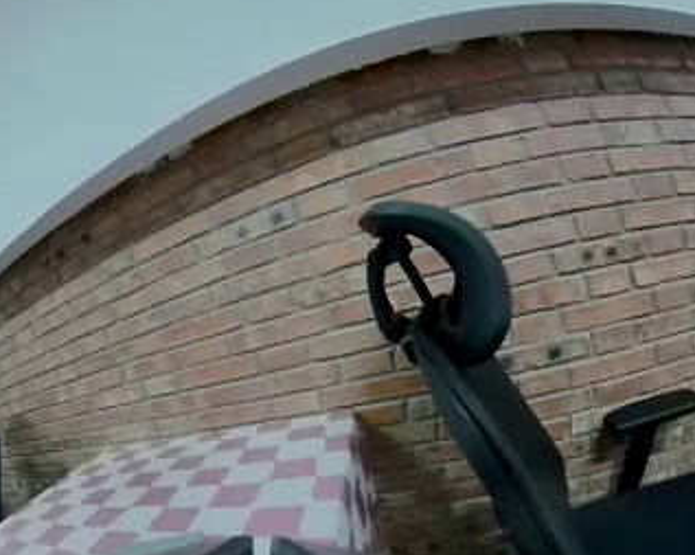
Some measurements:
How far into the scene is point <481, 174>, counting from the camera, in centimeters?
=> Depth: 68.3 centimeters.
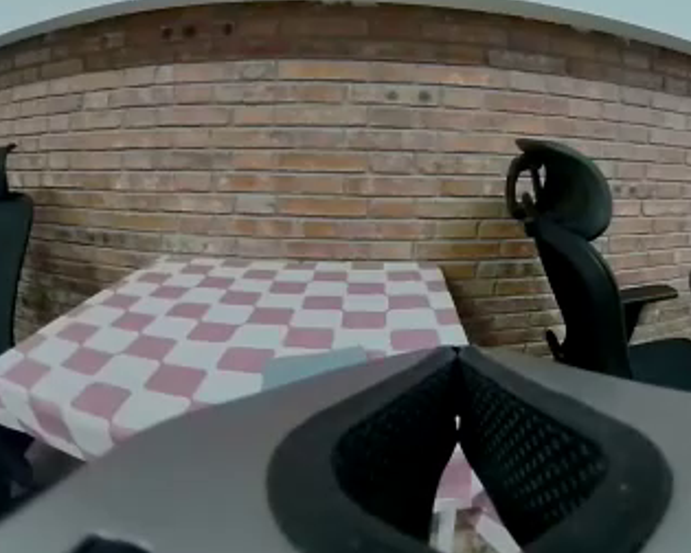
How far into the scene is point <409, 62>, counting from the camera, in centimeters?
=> Depth: 69.9 centimeters.
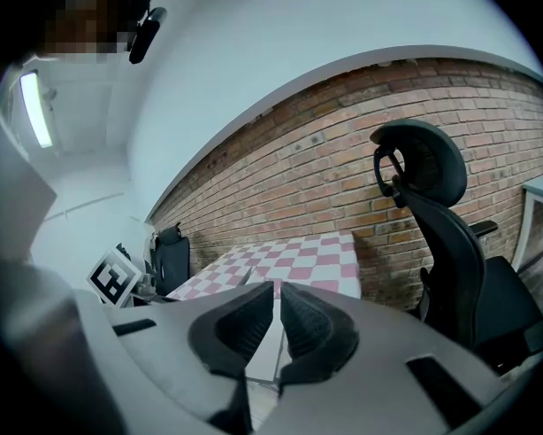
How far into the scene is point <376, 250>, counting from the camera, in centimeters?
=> Depth: 54.2 centimeters.
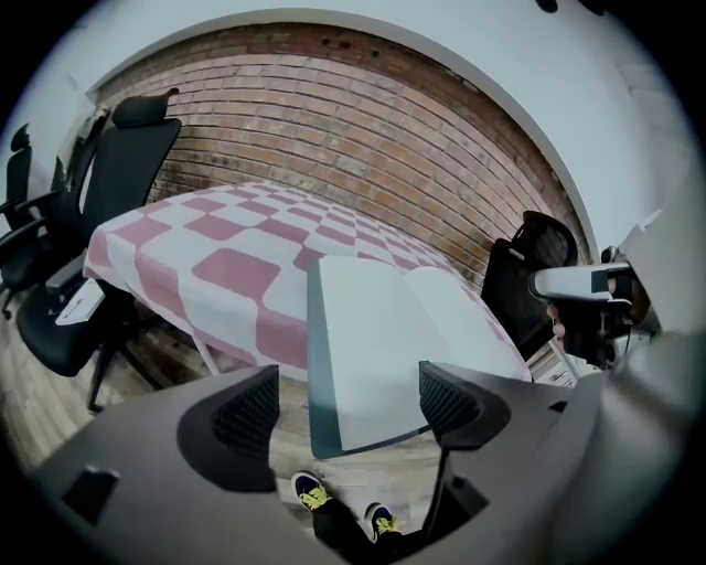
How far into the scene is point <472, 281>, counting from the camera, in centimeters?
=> Depth: 78.7 centimeters.
